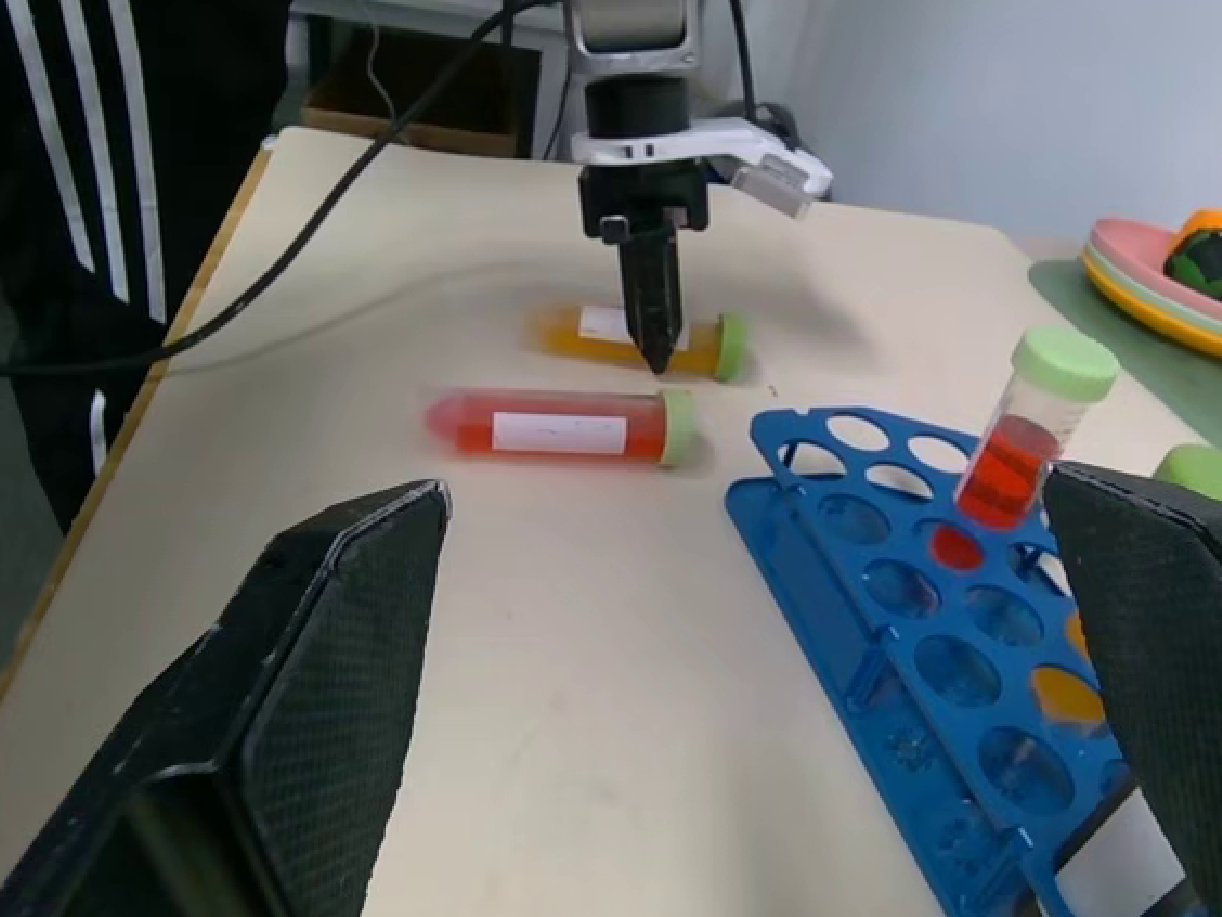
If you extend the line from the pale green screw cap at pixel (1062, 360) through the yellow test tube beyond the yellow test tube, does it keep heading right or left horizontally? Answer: Left
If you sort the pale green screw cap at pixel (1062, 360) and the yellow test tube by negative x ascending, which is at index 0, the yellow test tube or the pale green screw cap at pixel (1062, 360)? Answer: The pale green screw cap
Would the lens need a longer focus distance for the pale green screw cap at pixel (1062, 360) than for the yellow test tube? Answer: No
